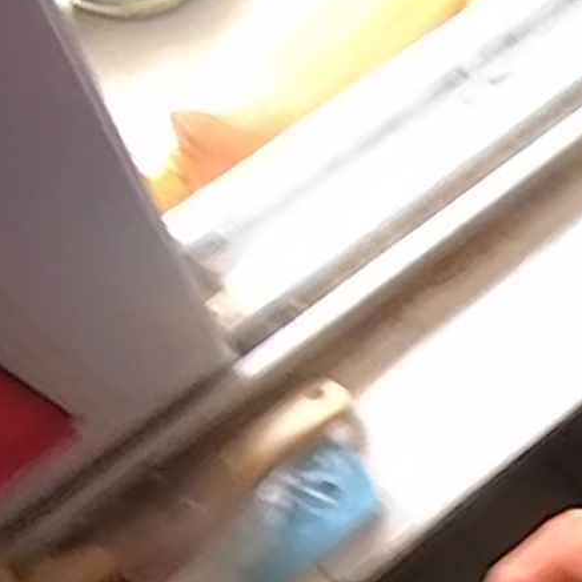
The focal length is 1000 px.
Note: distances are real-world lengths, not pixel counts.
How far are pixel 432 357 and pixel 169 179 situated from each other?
15.5 cm

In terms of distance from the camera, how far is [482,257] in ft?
1.535

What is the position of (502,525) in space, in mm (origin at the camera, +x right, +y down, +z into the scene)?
(261, 289, 1225)

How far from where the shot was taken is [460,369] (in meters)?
0.465

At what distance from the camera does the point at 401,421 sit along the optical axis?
1.491ft

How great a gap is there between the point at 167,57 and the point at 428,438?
1.329m

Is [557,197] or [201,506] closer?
[201,506]

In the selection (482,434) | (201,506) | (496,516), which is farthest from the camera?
(496,516)

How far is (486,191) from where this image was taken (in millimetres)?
470

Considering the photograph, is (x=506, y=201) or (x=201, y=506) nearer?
(x=201, y=506)

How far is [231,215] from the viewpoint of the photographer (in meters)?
0.474

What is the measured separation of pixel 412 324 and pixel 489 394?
5.0 centimetres

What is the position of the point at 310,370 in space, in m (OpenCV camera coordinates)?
(0.009, 0.035, 0.444)

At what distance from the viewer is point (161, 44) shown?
1666 mm

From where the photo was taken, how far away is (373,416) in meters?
0.453

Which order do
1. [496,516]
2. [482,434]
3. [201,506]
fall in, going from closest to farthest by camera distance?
[201,506] < [482,434] < [496,516]

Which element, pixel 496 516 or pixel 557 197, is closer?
pixel 557 197

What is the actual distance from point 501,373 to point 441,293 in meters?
0.047

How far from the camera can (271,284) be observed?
1.567 ft

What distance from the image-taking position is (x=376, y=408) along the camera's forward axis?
0.454 m

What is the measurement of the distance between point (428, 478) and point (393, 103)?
179 millimetres

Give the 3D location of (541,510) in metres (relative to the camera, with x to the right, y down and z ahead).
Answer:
(0.306, 0.269, 1.209)
